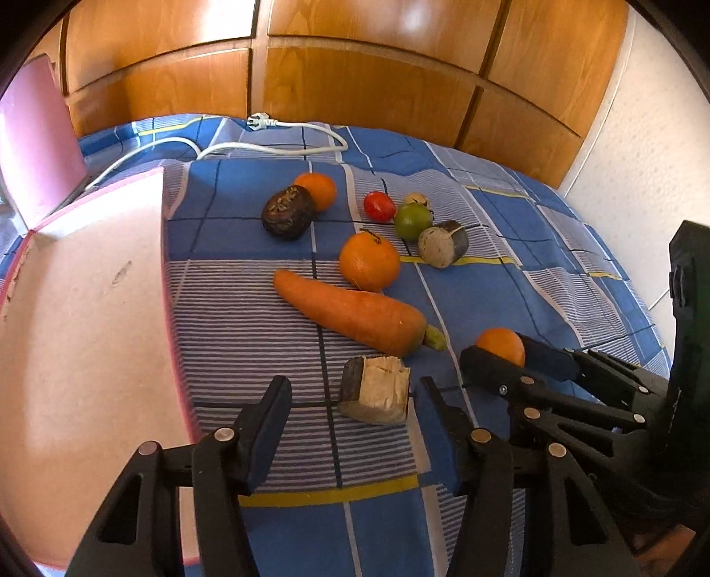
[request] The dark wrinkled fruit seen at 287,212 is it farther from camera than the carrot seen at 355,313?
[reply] Yes
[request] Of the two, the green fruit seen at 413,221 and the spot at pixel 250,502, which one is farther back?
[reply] The green fruit seen at 413,221
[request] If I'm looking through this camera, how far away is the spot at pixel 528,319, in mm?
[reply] 191 millimeters
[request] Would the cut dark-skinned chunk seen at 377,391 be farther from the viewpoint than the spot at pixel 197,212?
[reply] No
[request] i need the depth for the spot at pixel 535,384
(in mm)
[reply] 98 millimeters
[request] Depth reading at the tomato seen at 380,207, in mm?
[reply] 221 millimeters
